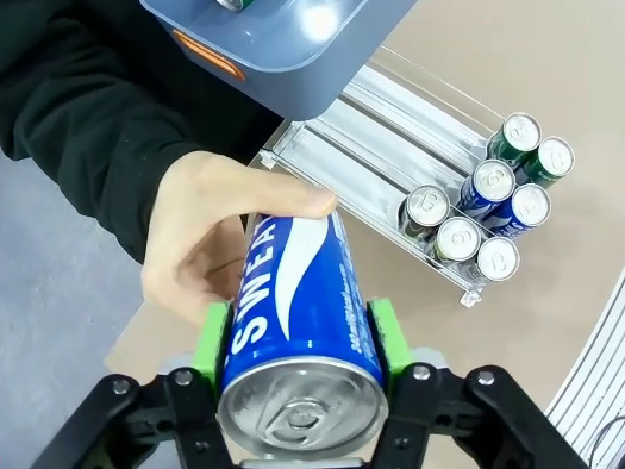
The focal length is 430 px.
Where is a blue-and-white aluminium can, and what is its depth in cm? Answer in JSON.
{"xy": [302, 382], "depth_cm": 10.7}
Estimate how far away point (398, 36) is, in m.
0.696
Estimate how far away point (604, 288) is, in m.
0.536
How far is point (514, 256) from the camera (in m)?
0.457
